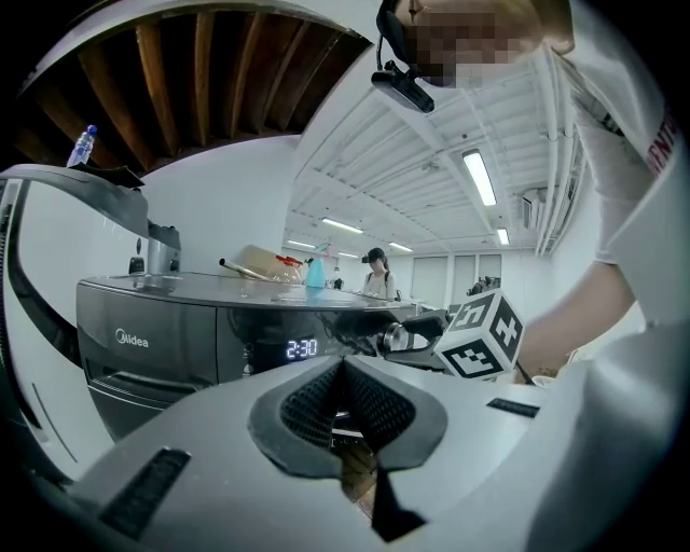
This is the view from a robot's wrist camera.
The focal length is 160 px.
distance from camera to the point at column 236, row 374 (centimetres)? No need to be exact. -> roughly 15 cm
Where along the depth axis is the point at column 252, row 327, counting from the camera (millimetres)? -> roughly 162 mm
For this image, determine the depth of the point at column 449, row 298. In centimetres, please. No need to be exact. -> roughly 424 cm
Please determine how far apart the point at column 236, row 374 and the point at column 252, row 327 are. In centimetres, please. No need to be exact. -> roughly 6 cm
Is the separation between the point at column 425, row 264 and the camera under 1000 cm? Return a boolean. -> true
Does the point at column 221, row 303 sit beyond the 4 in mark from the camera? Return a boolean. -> true
